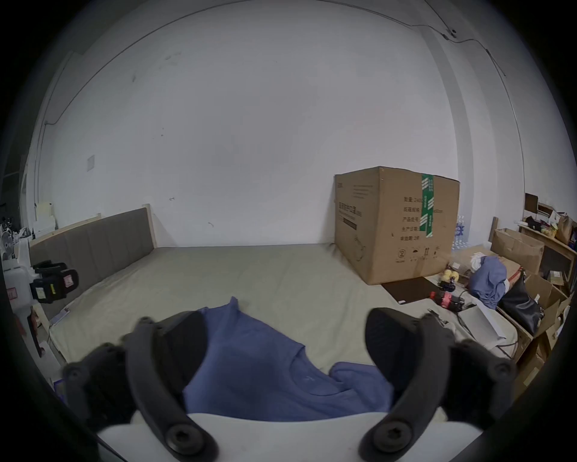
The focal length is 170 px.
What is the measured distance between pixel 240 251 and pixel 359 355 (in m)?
0.924

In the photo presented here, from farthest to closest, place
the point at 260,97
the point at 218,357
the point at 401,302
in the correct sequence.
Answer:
1. the point at 260,97
2. the point at 401,302
3. the point at 218,357

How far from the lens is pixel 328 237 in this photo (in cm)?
124.8

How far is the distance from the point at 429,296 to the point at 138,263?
1639mm

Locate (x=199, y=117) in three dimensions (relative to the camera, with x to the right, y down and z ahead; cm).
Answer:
(-66.6, -84.8, 97.6)

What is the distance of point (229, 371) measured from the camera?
1.000ft

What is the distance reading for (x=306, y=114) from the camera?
100.7cm

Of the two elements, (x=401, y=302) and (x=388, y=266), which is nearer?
(x=401, y=302)

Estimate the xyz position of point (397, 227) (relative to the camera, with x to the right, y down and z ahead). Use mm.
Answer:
(439, -17, 602)

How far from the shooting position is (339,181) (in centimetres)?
106.0

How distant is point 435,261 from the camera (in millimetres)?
647

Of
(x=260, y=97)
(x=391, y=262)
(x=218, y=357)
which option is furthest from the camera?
(x=260, y=97)

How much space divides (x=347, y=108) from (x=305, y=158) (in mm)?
516

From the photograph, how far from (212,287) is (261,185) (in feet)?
2.435

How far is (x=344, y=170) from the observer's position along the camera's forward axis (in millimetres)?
1121

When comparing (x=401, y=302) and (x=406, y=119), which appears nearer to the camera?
(x=401, y=302)

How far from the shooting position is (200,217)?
46.22 inches

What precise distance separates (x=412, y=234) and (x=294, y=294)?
0.559 m

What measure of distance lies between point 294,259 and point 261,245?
0.373 m

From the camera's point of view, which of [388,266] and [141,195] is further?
[141,195]

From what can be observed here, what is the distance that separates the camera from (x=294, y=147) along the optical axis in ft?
3.524

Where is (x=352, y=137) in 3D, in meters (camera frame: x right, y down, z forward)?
(0.462, -0.677, 1.053)

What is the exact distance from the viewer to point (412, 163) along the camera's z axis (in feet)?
3.612
